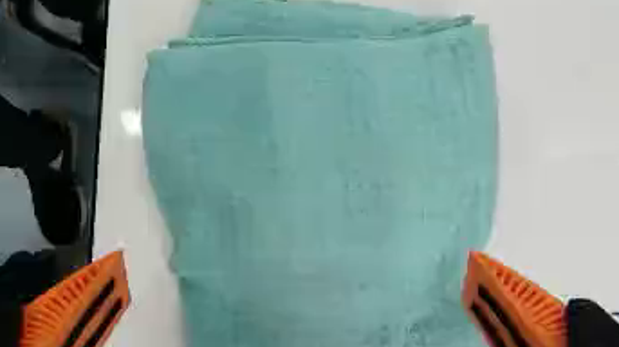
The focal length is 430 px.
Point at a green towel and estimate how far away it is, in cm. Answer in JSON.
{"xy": [322, 132], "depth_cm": 22.7}
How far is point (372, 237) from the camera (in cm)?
22.6
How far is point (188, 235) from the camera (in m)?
0.221
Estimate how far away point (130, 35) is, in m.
0.244
